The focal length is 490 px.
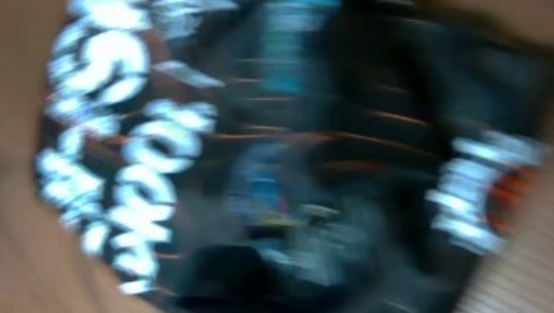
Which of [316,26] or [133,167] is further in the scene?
[133,167]

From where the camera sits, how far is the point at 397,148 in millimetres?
188

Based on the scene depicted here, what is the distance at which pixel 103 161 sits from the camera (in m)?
0.274

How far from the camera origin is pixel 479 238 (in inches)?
7.07

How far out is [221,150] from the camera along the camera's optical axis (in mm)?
231

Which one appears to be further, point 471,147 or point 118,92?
point 118,92

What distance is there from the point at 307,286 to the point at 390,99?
8.8cm

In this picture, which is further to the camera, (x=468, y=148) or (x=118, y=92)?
(x=118, y=92)

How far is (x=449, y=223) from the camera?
0.181m

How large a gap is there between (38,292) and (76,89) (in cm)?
14.1

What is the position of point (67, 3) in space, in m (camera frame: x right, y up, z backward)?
(-0.128, 0.093, -0.316)

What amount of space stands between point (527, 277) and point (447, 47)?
0.306ft

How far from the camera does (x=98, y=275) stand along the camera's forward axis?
0.982 ft

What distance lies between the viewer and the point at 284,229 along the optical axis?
0.213 m

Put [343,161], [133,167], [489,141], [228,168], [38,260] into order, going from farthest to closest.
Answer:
[38,260]
[133,167]
[228,168]
[343,161]
[489,141]

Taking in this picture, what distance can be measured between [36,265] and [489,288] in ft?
0.922

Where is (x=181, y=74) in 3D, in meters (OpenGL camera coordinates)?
(-0.045, 0.039, -0.244)

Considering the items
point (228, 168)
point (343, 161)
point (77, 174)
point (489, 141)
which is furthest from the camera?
point (77, 174)

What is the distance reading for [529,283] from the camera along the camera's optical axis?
177 millimetres

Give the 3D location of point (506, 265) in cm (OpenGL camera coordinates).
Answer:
(8.9, -4.2, -18.1)

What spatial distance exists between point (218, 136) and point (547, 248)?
147mm

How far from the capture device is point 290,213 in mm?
210

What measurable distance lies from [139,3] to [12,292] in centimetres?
22.0
